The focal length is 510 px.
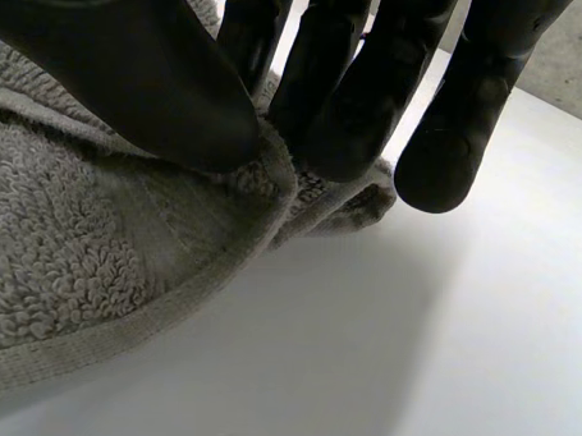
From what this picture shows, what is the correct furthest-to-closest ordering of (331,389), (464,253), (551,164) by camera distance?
(551,164), (464,253), (331,389)

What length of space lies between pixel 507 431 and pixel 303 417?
3.91 inches

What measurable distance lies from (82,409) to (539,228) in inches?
11.78

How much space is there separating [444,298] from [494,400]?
0.058 m

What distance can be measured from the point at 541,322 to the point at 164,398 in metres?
0.211

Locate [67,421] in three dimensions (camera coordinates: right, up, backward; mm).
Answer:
(-85, -77, -187)

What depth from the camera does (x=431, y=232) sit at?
1.035ft

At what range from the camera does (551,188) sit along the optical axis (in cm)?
38.2

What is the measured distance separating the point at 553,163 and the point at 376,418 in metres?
0.284

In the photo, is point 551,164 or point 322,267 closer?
point 322,267

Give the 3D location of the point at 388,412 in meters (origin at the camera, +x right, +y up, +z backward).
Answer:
(0.044, -0.087, -0.228)

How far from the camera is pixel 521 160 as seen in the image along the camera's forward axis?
0.398 meters

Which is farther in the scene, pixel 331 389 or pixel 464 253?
pixel 464 253

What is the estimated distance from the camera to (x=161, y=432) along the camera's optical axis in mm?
195

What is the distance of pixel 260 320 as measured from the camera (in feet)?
0.788

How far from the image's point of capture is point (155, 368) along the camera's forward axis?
210 mm

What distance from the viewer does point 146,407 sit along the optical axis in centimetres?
19.9

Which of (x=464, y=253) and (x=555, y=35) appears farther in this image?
(x=555, y=35)

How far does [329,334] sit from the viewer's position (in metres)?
0.246

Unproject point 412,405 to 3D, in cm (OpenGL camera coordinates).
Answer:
(5.6, -8.6, -23.4)

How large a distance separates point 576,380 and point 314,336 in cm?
14.3

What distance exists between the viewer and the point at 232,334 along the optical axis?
0.231m

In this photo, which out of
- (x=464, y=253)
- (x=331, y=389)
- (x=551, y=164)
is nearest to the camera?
(x=331, y=389)
